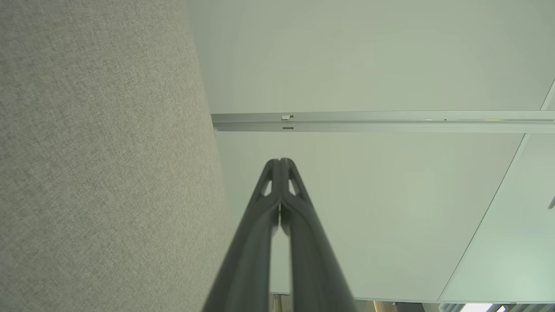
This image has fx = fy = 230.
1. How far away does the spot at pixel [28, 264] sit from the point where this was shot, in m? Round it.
0.12 metres
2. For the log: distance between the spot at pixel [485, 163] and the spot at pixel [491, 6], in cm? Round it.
44 centimetres
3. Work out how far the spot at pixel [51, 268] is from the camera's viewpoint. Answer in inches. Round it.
5 inches
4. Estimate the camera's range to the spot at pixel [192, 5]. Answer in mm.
568 millimetres
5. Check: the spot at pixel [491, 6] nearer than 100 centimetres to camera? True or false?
true
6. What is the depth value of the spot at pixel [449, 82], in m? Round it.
0.59 metres
